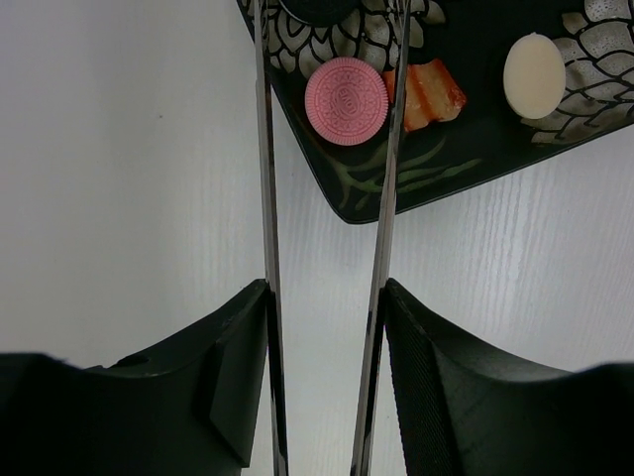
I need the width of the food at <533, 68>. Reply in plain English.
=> The estimated width of the food at <533, 68> is 28 mm.
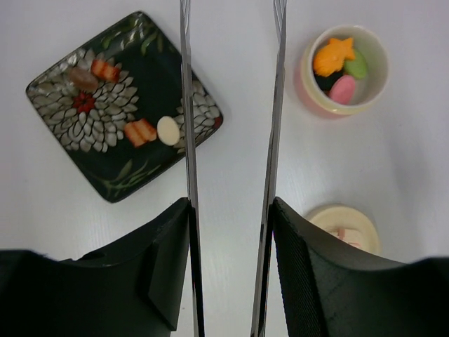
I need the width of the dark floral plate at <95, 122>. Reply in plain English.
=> The estimated width of the dark floral plate at <95, 122> is 181 mm.
